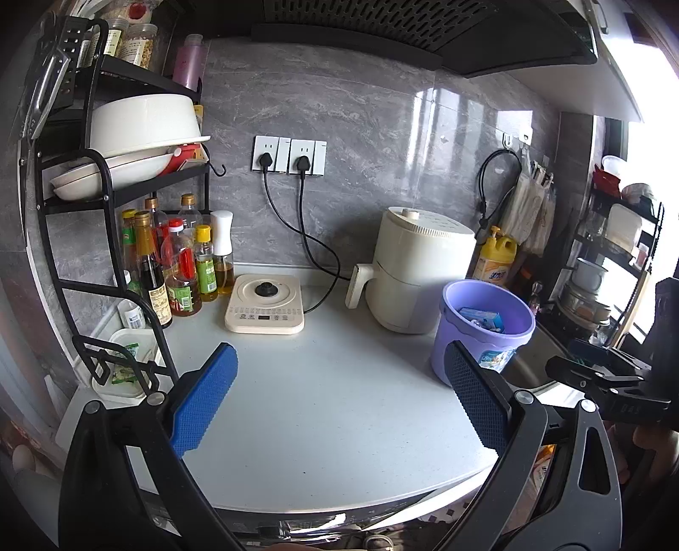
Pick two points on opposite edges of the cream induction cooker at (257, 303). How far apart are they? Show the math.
Actual span ~ 16.9 cm
Edges: (228, 303), (302, 305)
Apparent span = sqrt((302 - 228)**2 + (305 - 303)**2) = 74 px
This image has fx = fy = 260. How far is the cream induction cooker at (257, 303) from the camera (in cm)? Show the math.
Distance = focal length * actual span / apparent span = 260 * 16.9 / 74 = 59.4 cm
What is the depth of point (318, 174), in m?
0.605
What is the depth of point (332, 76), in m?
0.497
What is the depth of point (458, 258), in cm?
50.9
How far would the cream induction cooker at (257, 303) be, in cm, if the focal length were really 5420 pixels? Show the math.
Distance = focal length * actual span / apparent span = 5420 * 16.9 / 74 = 1237.8 cm
